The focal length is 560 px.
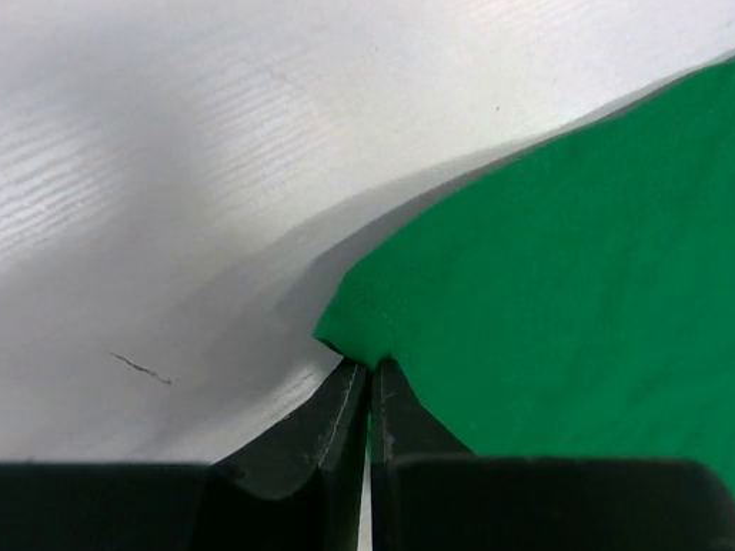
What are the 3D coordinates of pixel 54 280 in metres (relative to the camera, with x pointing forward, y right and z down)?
(0.142, -0.078, 0.001)

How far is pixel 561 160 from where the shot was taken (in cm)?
18.1

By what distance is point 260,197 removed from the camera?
155 millimetres

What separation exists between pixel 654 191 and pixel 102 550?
20.8cm

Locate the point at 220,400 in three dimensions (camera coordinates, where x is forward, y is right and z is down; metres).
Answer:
(0.162, -0.043, 0.036)

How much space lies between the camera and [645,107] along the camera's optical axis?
0.19 meters

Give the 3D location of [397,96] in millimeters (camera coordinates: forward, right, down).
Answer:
(162, 9, -51)

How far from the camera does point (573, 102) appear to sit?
0.18 m

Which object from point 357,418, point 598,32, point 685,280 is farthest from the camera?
point 685,280

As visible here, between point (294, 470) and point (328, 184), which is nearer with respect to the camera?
point (294, 470)

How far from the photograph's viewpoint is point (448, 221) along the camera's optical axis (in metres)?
0.17

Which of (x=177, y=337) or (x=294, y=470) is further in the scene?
(x=177, y=337)

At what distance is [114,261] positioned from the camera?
0.478ft

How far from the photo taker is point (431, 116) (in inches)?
6.59

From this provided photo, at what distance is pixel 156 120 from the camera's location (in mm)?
143

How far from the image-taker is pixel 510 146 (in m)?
0.18

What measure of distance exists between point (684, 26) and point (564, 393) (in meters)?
0.14

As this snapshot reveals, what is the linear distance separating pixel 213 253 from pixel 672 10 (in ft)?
0.57

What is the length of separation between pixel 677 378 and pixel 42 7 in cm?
23.9

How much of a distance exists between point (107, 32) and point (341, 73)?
0.06m

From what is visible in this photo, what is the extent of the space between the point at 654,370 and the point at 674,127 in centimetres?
9.1

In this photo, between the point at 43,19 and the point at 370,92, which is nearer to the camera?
the point at 43,19

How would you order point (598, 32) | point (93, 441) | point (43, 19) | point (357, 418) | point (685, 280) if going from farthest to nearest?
point (685, 280) → point (598, 32) → point (93, 441) → point (43, 19) → point (357, 418)
